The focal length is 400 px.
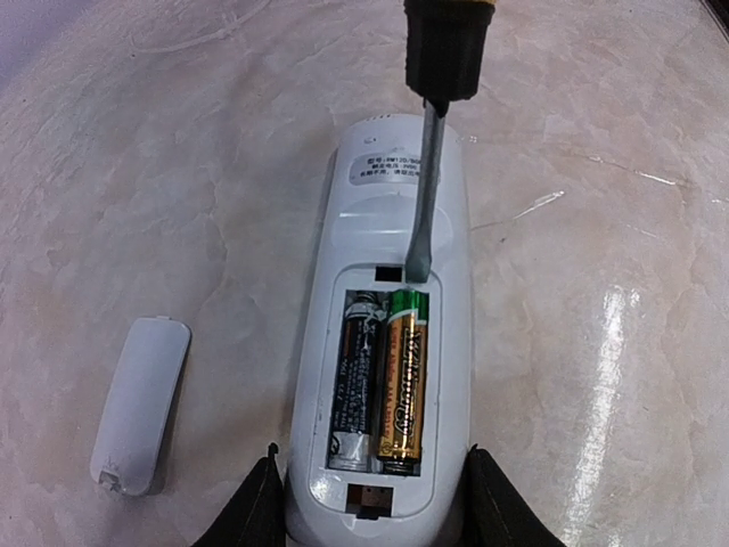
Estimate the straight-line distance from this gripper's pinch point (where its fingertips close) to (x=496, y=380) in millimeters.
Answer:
44

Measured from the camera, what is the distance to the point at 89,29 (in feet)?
1.027

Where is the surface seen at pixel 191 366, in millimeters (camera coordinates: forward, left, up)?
(121, 57, -30)

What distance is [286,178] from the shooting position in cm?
15.2

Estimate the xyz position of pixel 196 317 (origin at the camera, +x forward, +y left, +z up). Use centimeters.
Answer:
(12.9, 5.8, -1.5)

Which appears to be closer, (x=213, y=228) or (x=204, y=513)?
(x=204, y=513)

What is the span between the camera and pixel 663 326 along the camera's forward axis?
106 mm

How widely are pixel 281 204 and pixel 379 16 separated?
0.147m

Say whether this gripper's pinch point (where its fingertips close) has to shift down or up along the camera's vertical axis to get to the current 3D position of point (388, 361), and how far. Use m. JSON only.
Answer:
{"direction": "up", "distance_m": 0.030}

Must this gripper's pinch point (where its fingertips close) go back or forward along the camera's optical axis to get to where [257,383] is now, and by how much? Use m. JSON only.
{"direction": "forward", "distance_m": 0.022}

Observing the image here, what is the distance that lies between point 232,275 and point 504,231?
0.094m

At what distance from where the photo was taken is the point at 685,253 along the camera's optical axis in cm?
11.6

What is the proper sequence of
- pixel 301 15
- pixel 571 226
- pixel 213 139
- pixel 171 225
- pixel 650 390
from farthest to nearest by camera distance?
pixel 301 15 > pixel 213 139 > pixel 171 225 > pixel 571 226 > pixel 650 390

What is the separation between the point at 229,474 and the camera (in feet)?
0.341

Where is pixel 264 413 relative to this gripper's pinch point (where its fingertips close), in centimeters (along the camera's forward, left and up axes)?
(1.8, 3.1, 1.0)

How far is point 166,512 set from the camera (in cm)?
9.9

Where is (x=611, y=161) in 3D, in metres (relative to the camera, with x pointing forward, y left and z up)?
(0.138, -0.100, 0.046)

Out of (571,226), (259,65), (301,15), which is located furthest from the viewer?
(301,15)

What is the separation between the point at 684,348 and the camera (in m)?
0.101

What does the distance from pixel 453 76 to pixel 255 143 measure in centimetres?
12.4

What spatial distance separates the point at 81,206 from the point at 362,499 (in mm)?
188

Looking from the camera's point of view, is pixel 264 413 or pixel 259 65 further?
pixel 259 65

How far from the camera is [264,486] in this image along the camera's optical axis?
0.249ft

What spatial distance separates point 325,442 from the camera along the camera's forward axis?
87mm

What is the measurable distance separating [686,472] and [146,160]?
9.94 inches

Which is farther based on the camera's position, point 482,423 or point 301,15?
point 301,15

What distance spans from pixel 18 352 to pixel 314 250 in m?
0.148
